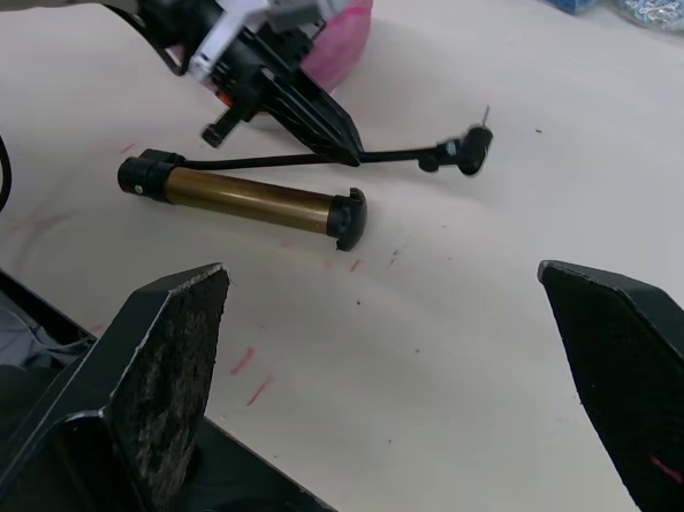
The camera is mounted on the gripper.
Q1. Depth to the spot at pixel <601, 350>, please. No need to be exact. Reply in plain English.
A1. That's 3 inches.

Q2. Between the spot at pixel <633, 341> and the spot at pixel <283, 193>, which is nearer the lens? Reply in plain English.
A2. The spot at pixel <633, 341> sits closer.

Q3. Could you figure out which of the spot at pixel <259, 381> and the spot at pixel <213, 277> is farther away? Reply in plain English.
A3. The spot at pixel <259, 381> is farther.

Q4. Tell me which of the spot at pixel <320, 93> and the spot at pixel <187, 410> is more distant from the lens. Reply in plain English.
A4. That's the spot at pixel <320, 93>.

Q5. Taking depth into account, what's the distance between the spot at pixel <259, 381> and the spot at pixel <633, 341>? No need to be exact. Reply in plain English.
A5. Estimated: 9 inches.

